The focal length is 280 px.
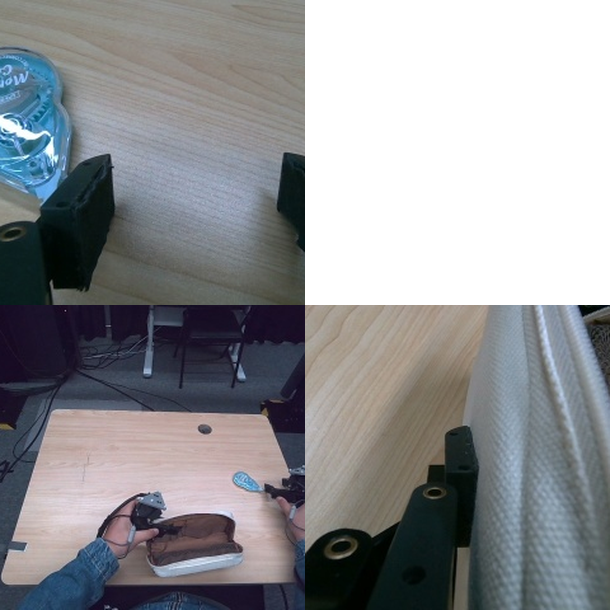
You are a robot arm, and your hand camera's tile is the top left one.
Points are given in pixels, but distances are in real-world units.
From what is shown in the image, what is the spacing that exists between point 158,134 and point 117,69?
0.047m

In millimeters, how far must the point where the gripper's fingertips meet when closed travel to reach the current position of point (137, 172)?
24

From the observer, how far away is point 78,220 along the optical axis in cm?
6.4

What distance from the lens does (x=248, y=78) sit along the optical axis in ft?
0.457

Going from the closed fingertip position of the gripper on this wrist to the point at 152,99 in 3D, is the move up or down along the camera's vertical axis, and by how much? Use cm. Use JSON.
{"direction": "up", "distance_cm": 3.2}

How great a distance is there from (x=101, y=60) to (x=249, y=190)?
0.103 metres

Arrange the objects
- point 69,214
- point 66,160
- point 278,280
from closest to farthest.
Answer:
point 69,214, point 278,280, point 66,160

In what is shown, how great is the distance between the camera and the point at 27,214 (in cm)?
11.0

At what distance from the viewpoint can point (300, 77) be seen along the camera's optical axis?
0.138 metres

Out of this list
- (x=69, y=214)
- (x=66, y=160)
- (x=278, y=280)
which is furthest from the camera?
(x=66, y=160)

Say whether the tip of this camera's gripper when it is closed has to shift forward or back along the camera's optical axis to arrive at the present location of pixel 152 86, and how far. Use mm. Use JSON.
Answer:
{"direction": "forward", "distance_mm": 29}

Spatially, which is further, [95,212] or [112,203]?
[112,203]

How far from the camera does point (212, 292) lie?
0.305ft

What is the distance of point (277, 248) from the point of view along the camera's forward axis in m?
0.098

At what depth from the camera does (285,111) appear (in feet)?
0.419

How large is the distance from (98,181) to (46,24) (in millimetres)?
134

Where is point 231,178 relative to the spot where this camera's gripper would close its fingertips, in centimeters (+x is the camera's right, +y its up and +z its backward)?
(1.6, -0.4, -0.2)

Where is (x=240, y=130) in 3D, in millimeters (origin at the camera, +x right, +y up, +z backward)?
(41, 10, -124)

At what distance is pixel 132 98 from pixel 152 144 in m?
0.028

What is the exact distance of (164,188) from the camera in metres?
0.113

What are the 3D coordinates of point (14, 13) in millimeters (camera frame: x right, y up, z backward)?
(-86, 87, -178)

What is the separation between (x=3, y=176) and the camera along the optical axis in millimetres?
113

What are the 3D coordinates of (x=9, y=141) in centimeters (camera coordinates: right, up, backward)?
(-5.9, 0.4, -11.8)

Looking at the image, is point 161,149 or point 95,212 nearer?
point 95,212

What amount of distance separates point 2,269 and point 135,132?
83 mm

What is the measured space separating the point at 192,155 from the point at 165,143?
0.044 feet
